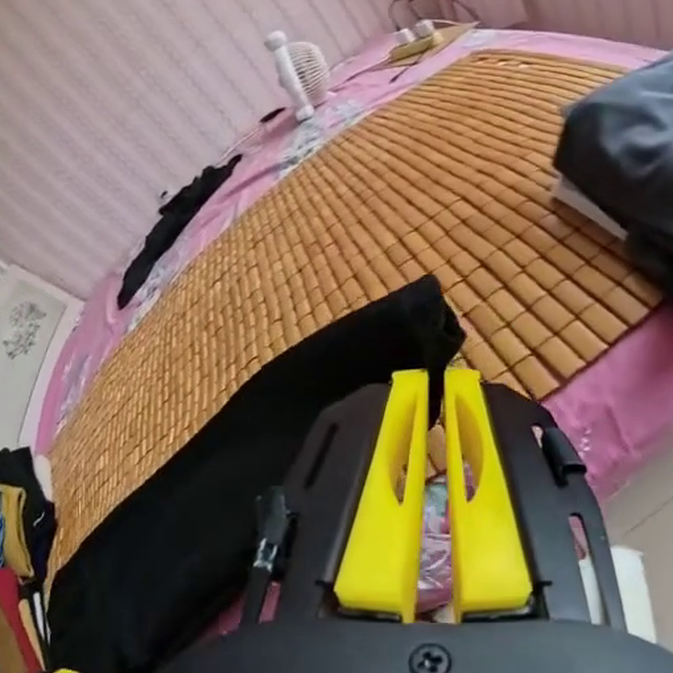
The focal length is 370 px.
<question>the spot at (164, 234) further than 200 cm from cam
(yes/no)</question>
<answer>no</answer>
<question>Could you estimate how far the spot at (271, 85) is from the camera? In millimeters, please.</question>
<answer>1619</answer>
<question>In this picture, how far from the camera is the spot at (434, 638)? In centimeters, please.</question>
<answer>4.2</answer>
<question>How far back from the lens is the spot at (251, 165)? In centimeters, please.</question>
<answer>115.1</answer>
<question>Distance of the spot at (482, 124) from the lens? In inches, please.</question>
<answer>19.9</answer>
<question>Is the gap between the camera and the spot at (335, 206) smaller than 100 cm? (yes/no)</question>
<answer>yes</answer>
